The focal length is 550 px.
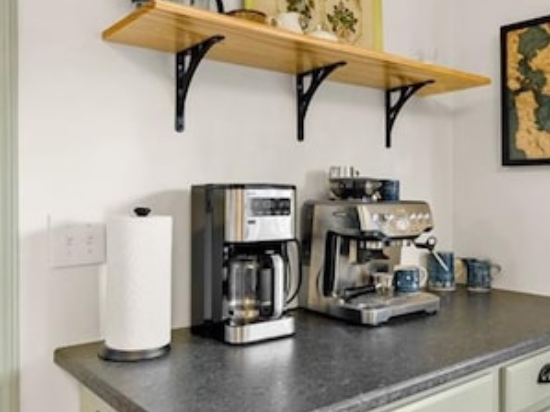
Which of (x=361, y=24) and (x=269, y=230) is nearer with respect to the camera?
(x=269, y=230)

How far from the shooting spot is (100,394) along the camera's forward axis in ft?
3.58

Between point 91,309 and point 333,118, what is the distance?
99 cm

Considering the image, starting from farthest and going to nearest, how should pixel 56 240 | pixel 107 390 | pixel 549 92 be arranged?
1. pixel 549 92
2. pixel 56 240
3. pixel 107 390

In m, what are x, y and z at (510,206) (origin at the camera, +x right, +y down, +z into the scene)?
(0.89, 0.00, 2.02)

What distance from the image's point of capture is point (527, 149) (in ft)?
6.39

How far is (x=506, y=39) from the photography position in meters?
2.00

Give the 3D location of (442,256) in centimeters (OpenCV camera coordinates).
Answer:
(63, 19, 201)

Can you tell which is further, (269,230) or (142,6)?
(269,230)

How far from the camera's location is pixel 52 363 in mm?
1308

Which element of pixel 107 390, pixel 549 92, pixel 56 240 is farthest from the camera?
pixel 549 92

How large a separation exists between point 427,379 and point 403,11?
148 centimetres

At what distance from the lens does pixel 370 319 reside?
4.85 feet

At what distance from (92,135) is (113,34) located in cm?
25

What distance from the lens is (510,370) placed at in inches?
51.7

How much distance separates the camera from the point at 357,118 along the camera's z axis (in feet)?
6.35

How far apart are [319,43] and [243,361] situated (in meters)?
0.82

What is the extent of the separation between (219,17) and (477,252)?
4.64 feet

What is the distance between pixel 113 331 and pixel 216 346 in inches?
9.8

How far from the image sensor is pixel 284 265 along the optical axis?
142 cm

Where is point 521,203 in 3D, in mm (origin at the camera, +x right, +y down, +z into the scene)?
(917, -10, 1987)

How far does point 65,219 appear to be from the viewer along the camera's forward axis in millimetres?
1332

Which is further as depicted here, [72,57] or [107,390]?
[72,57]
